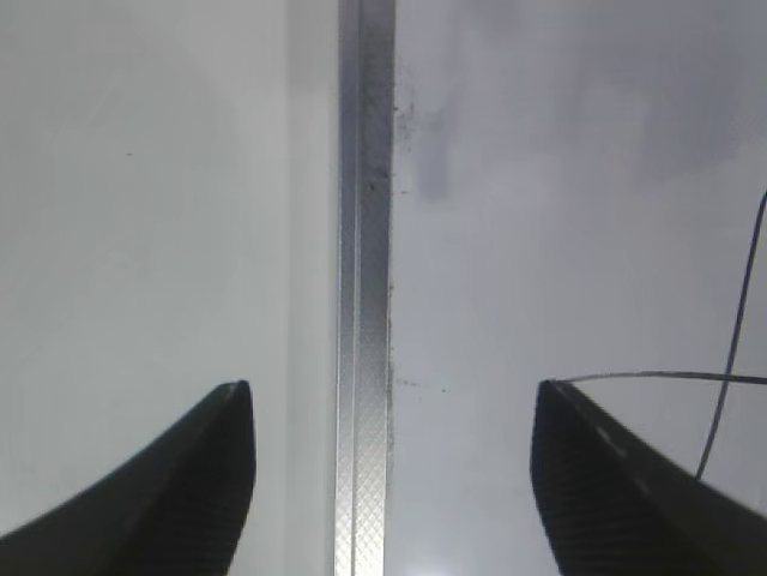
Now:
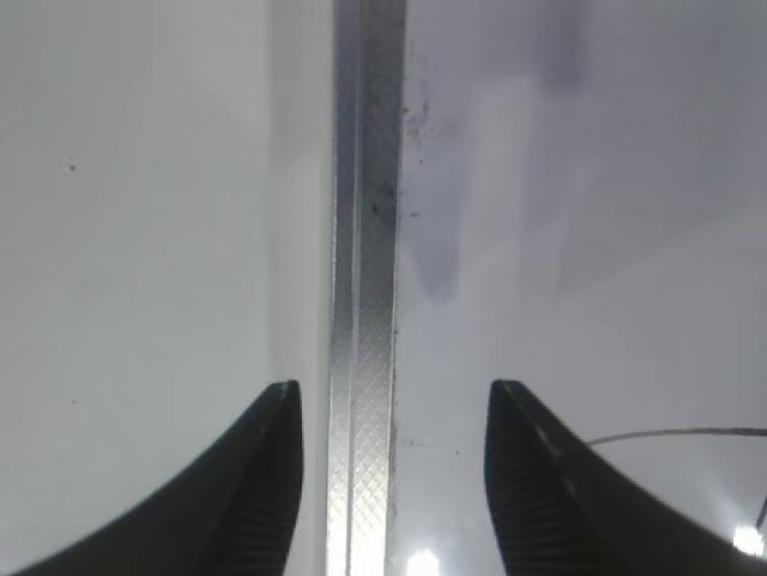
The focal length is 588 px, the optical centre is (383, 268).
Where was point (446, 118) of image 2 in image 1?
[428, 114]
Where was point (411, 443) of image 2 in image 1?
[405, 382]
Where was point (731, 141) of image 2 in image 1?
[658, 131]
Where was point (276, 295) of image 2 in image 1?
[293, 259]
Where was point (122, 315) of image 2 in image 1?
[170, 275]
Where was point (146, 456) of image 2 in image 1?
[187, 394]
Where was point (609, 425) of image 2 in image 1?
[569, 367]
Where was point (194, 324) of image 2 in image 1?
[227, 283]
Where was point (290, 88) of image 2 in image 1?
[305, 93]
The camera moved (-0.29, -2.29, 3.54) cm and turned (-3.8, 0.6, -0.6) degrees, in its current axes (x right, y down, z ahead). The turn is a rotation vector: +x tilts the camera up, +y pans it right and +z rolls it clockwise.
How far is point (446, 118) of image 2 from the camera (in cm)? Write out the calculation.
Match in image 1: (428, 114)
Lens distortion: small
With the camera's turn undone = (428, 114) rotated by (3.8, -0.6, 0.6) degrees = (424, 72)
Shift in y = 72 - 118 = -46 px
Pixels from centre = 72 - 268 = -196 px
Depth = (focal length * move down - pixels from centre * move ahead) / shift = (588 * (-2.29) - (-196) * 3.54) / (-46) = (-1346.52 - (-693.84)) / (-46) = -652.68 / (-46) = 14.2 cm
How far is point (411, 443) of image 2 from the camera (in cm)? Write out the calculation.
Match in image 1: (405, 382)
Lens distortion: small
With the camera's turn undone = (405, 382) rotated by (3.8, -0.6, 0.6) degrees = (398, 342)
Shift in y = 342 - 443 = -101 px
Pixels from centre = 342 - 268 = 74 px
Depth = (focal length * move down - pixels from centre * move ahead) / shift = (588 * (-2.29) - 74 * 3.54) / (-101) = (-1346.52 - 261.96) / (-101) = -1608.48 / (-101) = 15.9 cm
